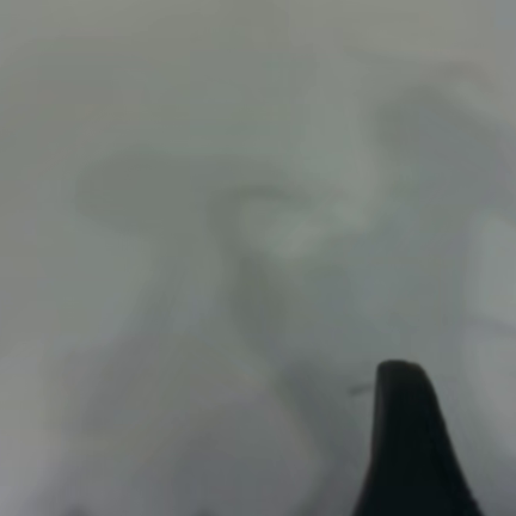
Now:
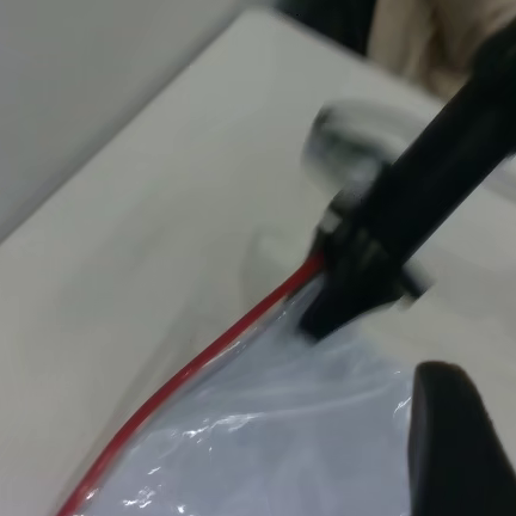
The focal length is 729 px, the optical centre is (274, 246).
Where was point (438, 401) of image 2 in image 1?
on the gripper
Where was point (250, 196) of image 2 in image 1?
out of view
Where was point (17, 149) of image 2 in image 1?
out of view
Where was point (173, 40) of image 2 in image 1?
out of view
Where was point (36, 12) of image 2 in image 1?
out of view
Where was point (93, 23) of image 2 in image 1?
out of view
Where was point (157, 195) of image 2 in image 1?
out of view
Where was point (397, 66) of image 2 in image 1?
out of view
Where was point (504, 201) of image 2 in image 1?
out of view
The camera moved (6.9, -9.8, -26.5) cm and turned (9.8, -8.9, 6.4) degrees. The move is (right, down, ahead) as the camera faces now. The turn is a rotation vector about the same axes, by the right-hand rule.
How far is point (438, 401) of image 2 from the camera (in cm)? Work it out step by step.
Same point in image 1: it moves with the camera, so can't triangulate
Estimated depth ~ 10.8 cm
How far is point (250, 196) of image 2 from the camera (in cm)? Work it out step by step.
Same point in image 1: out of view, so can't triangulate
Estimated depth ~ 64.3 cm
